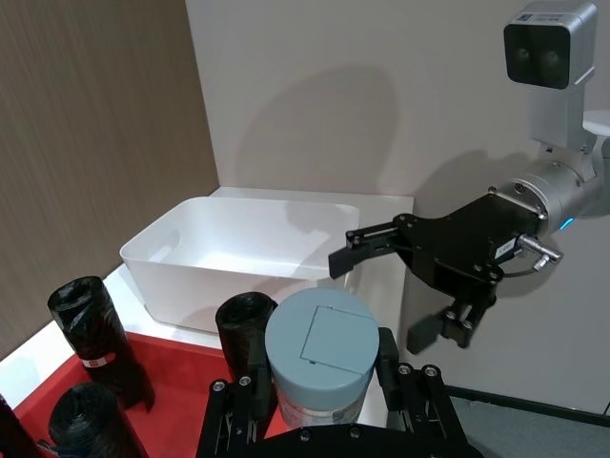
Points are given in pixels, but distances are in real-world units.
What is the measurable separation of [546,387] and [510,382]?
8.5 cm

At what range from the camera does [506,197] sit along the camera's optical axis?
293 millimetres

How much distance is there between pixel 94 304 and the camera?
0.332 m

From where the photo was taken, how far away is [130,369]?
1.252 feet

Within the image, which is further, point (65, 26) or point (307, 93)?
point (307, 93)

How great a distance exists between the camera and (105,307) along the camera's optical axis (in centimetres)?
34.4

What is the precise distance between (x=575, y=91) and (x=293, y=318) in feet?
0.733

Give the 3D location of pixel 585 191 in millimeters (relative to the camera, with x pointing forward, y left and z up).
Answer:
(289, -217, 26)

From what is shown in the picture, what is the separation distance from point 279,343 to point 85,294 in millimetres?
254

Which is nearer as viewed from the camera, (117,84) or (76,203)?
(76,203)

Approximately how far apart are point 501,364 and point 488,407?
0.546 feet

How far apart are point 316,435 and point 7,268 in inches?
20.88

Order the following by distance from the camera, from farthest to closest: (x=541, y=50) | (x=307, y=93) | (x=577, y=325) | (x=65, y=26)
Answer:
(x=577, y=325) → (x=307, y=93) → (x=65, y=26) → (x=541, y=50)

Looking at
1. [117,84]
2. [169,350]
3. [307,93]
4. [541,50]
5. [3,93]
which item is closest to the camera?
[541,50]

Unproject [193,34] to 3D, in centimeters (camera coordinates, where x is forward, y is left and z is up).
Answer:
(80.4, 24.5, 40.8)

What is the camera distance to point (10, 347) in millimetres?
498

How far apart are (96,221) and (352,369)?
0.593 meters

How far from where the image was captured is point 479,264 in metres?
0.234

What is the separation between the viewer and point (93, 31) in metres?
0.582

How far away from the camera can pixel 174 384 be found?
0.419 m

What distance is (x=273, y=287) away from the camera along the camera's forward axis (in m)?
0.424

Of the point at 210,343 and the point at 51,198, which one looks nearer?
the point at 210,343

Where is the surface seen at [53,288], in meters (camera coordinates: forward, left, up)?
(0.553, 0.376, -0.095)
